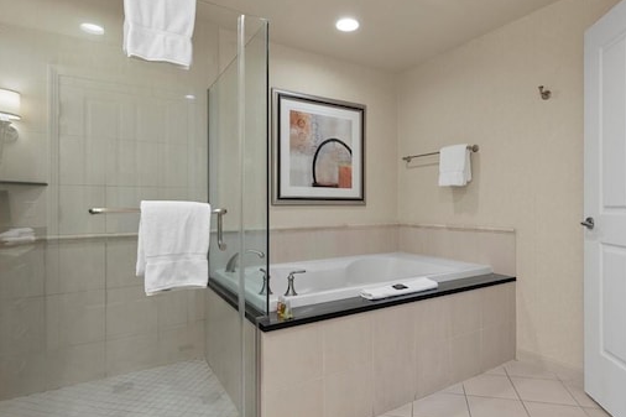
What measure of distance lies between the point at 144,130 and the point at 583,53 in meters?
2.46

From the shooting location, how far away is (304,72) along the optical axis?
2.89 m

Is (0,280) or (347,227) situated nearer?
(0,280)

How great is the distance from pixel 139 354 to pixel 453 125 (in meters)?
2.64

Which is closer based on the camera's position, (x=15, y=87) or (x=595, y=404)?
(x=15, y=87)

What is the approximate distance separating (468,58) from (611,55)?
1170 mm

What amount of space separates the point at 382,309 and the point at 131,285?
3.88 feet

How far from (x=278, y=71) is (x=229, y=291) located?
1.83 meters

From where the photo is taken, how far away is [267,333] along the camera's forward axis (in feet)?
4.98

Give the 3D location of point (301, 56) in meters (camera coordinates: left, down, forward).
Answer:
(0.09, -1.24, 2.88)

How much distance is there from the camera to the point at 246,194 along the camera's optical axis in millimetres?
1677

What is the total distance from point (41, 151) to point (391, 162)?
2.63 metres

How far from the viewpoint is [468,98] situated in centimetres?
272

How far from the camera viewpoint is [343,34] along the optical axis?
103 inches

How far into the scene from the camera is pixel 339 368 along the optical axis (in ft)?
5.50

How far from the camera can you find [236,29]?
1.60m

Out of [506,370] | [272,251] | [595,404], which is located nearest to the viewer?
[595,404]

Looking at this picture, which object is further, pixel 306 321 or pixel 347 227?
pixel 347 227

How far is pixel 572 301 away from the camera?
2.08 m

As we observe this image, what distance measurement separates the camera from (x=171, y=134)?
1683 mm

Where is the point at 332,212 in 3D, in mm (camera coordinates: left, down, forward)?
(-172, 31, 3028)

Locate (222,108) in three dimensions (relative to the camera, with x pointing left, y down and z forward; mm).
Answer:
(423, -473, 1692)

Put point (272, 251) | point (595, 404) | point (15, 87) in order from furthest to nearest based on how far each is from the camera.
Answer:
point (272, 251) → point (595, 404) → point (15, 87)
